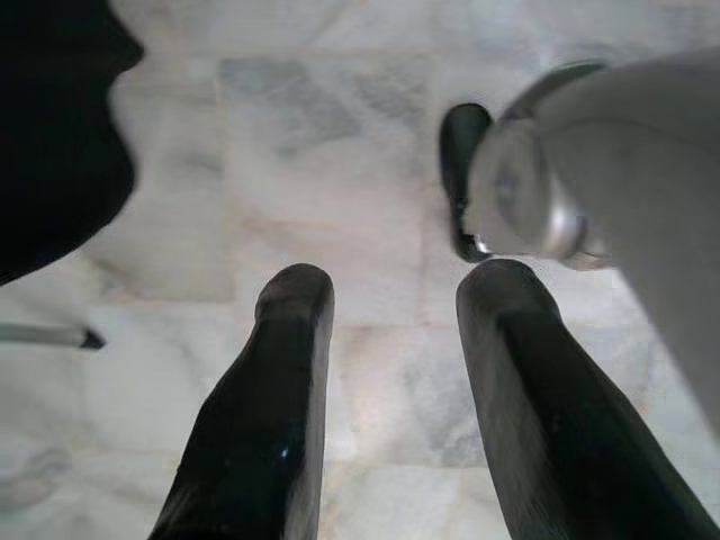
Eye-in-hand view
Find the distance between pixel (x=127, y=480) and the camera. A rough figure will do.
32 inches

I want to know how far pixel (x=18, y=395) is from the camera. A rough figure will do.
31 inches

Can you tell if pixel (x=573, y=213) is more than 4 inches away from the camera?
yep

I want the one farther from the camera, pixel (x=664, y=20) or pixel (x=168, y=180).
pixel (x=168, y=180)

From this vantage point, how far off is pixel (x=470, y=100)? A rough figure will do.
21 inches

